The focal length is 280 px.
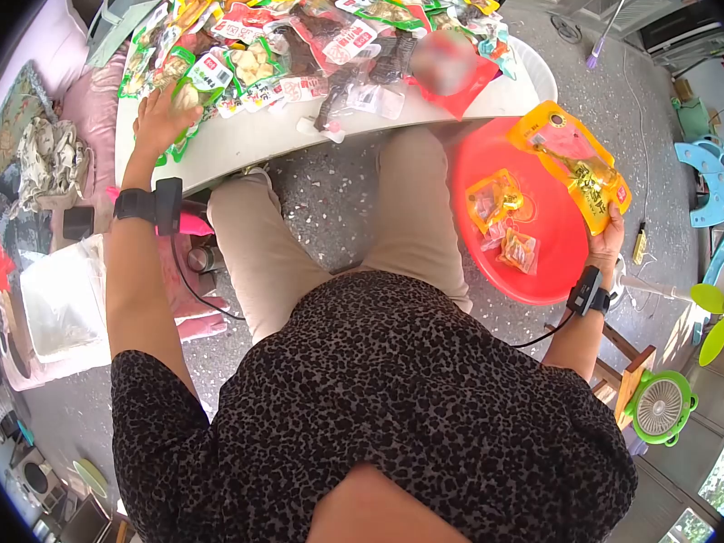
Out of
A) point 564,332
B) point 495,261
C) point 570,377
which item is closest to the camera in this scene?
point 570,377

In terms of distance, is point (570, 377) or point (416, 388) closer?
point (416, 388)

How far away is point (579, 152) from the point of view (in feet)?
1.103

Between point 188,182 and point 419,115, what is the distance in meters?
0.366

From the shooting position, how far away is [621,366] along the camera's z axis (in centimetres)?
102.3

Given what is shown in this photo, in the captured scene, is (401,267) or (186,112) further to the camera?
(401,267)

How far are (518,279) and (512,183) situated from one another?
336 millimetres

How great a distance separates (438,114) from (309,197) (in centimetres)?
54.5

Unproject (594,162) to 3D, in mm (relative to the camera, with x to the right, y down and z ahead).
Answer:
(382, -181, 312)

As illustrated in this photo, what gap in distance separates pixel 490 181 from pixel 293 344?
84.9 centimetres

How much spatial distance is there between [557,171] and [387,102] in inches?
11.48

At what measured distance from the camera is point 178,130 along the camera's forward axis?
0.278m

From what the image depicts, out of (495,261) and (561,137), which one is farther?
(495,261)

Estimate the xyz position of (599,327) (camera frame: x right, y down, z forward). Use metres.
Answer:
(0.355, 0.085, 0.298)

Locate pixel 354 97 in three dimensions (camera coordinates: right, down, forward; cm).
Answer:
(-1.2, -24.2, 33.4)

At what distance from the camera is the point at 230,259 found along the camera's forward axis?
40.5 centimetres

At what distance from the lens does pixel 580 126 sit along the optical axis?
0.335m

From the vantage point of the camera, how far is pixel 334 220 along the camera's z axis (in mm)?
838

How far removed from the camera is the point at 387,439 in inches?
6.17

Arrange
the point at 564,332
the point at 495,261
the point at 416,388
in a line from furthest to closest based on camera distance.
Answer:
the point at 495,261 > the point at 564,332 > the point at 416,388

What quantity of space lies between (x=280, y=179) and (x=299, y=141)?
49.3cm

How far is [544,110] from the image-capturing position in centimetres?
36.2

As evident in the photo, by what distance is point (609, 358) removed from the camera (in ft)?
3.272
